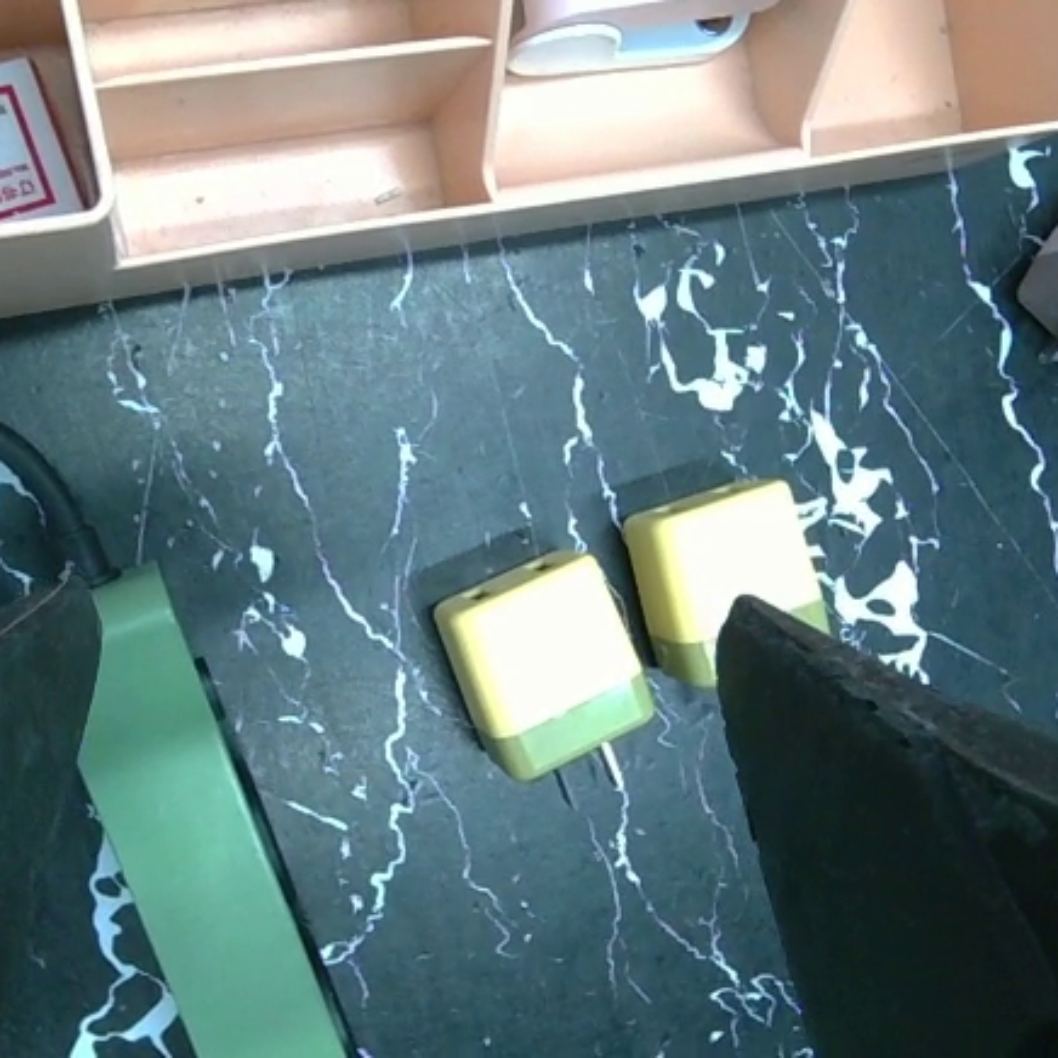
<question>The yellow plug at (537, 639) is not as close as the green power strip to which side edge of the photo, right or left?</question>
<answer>left</answer>
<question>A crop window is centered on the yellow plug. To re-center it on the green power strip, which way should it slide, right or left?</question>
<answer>left</answer>
